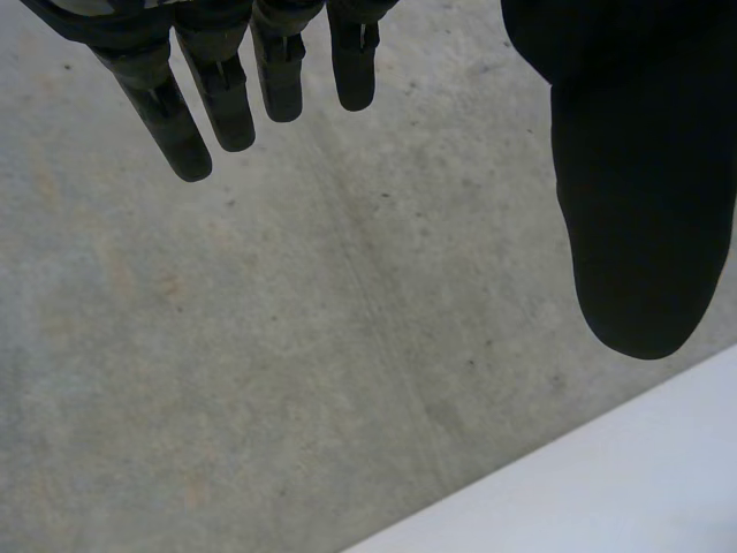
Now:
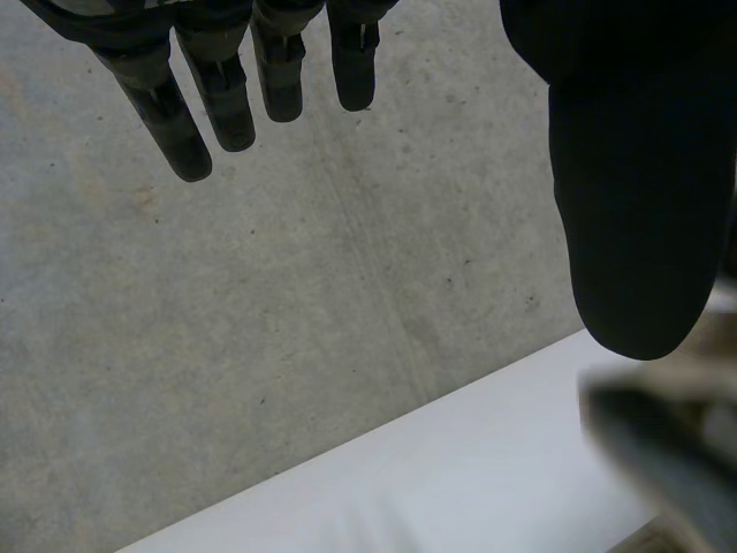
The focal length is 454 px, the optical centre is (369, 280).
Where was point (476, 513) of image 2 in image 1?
out of view
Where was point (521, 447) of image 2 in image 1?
out of view
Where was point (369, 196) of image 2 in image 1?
[388, 280]
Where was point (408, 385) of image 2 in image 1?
[432, 473]
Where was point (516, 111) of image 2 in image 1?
[531, 192]
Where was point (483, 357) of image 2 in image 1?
[509, 442]
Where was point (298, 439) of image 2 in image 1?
[319, 534]
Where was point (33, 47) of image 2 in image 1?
[73, 150]
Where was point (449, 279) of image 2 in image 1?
[471, 361]
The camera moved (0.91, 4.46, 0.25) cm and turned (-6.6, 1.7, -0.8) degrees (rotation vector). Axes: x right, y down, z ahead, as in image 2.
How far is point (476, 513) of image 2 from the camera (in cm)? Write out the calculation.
Match in image 1: out of view, so can't triangulate
Estimated depth ≈ 39.3 cm
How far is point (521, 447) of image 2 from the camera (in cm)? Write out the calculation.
Match in image 1: out of view, so can't triangulate
Estimated depth ≈ 46.4 cm
